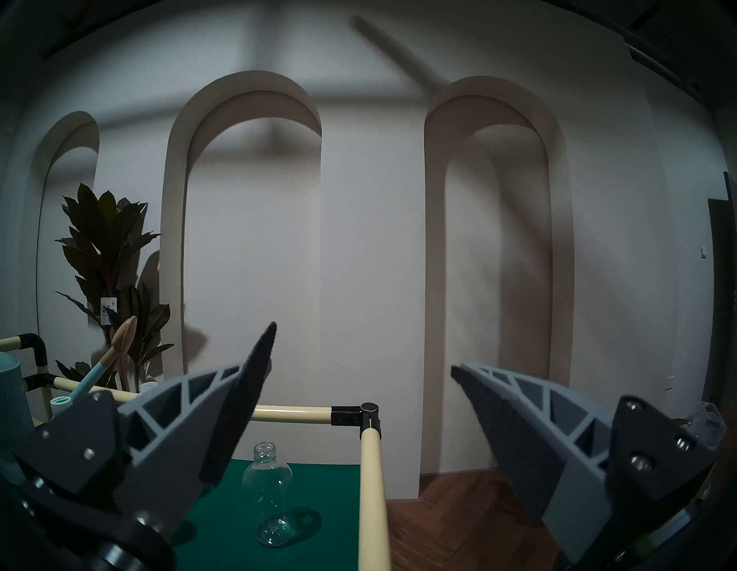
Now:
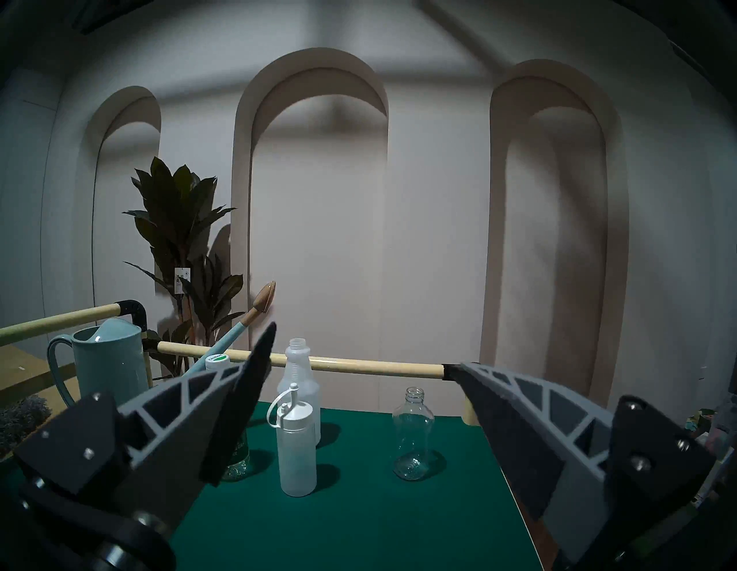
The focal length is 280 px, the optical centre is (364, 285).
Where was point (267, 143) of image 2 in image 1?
[203, 167]
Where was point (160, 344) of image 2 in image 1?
[56, 380]
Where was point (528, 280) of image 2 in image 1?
[472, 300]
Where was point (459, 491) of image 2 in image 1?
[322, 562]
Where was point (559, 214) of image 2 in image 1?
[501, 233]
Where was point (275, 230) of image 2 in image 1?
[210, 256]
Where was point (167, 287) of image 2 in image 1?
[96, 318]
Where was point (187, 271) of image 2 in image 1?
[113, 301]
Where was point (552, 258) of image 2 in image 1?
[496, 277]
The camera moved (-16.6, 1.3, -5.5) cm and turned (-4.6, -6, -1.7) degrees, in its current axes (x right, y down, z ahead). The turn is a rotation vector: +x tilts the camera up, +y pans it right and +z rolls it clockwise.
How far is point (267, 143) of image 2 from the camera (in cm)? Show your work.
Same point in image 1: (203, 167)
Lens distortion: too large to triangulate
Estimated depth ≈ 155.5 cm
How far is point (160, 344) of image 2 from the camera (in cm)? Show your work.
Same point in image 1: (56, 380)
Lens distortion: too large to triangulate
Estimated depth ≈ 60.0 cm
